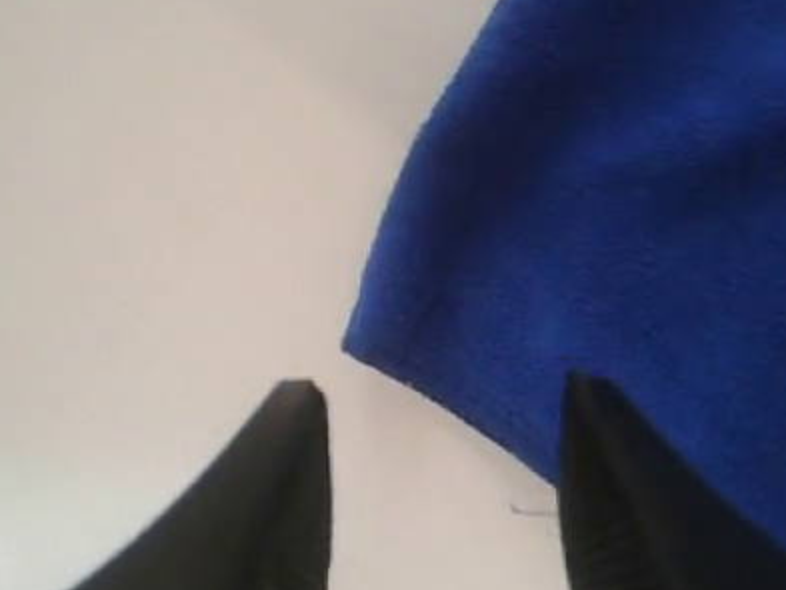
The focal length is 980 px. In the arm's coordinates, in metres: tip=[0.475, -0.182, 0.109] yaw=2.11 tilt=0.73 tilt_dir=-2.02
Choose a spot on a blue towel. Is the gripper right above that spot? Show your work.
Blue towel: at (741, 163)
Going straight down, the gripper lands at: (634, 441)
Offset right in the picture: about 0.024 m
Offset up in the picture: about 0.054 m
Picture right, in the arm's axes = (cos(yaw), sin(yaw)) = (cos(2.11), sin(2.11)) = (-0.513, 0.858)
Picture up, in the arm's axes = (-sin(yaw), cos(yaw)) = (-0.858, -0.513)
Move = offset right * picture right + offset up * picture up = 0.024 * (-0.513, 0.858) + 0.054 * (-0.858, -0.513) = (-0.059, -0.007) m
New position = tip + move = (0.475, -0.182) + (-0.059, -0.007) = (0.416, -0.189) m
Length of the move = sqrt((-0.059)^2 + (-0.007)^2) = 0.059 m
Lined up (within 0.02 m)? 0.059 >= 0.02, so no
